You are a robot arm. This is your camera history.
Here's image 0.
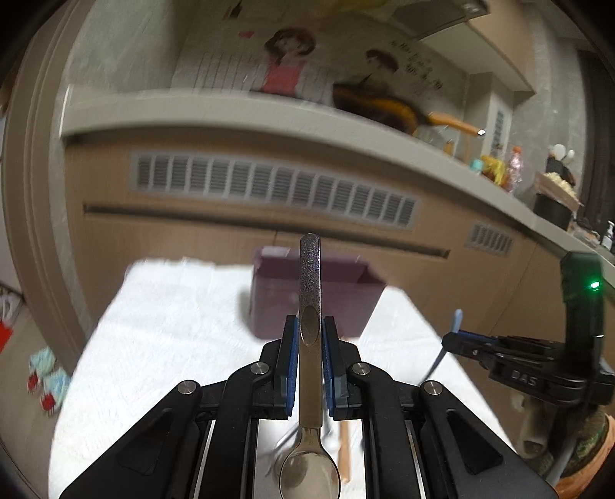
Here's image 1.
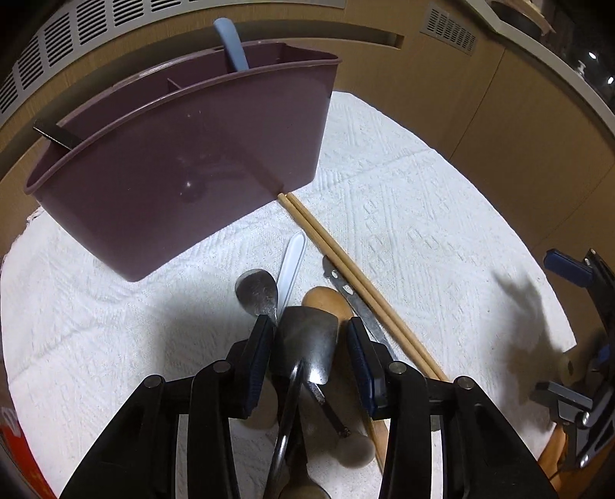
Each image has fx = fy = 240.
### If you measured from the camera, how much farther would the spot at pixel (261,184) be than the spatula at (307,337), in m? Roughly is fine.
0.03

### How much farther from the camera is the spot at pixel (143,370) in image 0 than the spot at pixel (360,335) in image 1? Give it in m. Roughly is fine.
0.11

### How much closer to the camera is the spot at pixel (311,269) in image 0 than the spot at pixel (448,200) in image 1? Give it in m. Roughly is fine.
0.09

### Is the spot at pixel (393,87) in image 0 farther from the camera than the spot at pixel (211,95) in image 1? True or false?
True

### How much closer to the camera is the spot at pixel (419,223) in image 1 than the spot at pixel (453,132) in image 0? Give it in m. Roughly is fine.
0.73

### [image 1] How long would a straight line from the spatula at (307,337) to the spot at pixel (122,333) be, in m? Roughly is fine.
0.12

